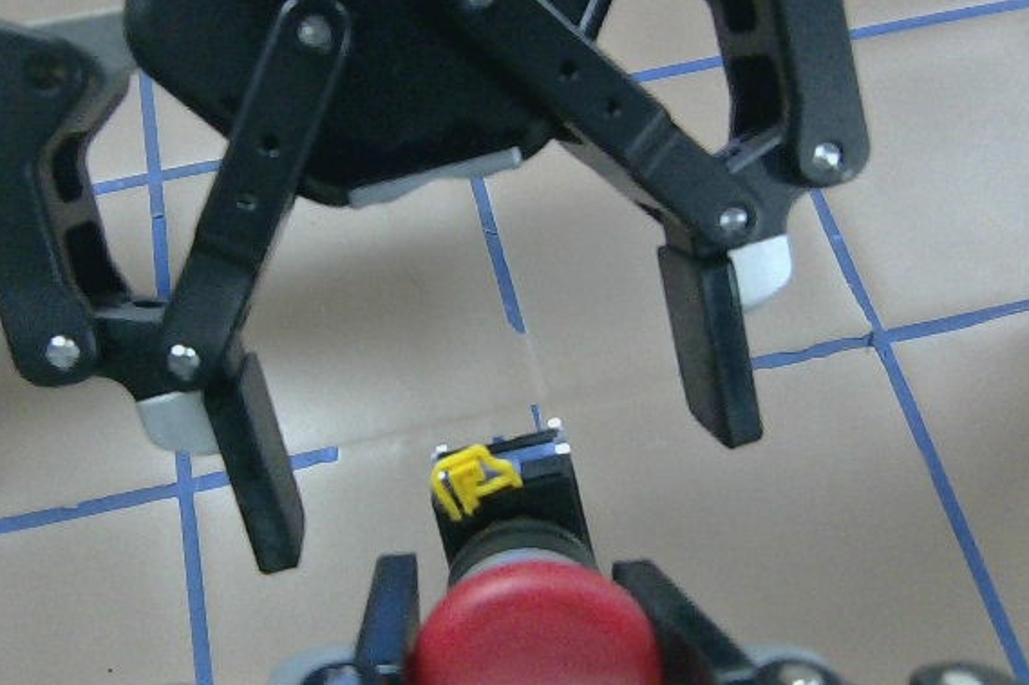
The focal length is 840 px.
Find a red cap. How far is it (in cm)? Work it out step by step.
Location: (536, 649)
Endpoints: (415, 648), (657, 648)
Apparent size = 657 - 415 = 242 px
Physical size: about 3.7 cm
Depth = focal length * physical size / apparent size = 840 * 3.7 / 242 = 12.8 cm
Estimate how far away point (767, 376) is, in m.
0.567
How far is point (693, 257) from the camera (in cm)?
15.9
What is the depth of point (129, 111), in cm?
66.7
